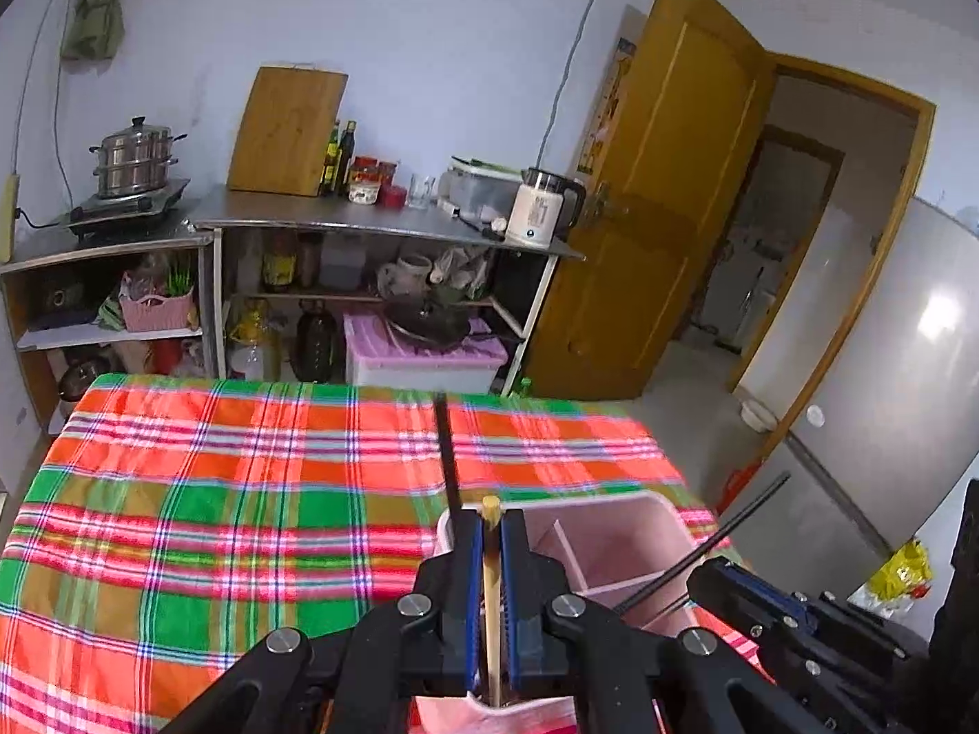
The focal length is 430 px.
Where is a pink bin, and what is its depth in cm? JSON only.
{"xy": [378, 361], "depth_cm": 125.0}
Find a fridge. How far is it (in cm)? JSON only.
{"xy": [852, 476], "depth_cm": 78.3}
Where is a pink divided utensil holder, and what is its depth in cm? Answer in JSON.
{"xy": [611, 544], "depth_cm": 26.1}
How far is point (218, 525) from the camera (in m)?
0.275
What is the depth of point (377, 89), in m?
1.087
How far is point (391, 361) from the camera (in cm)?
126.5
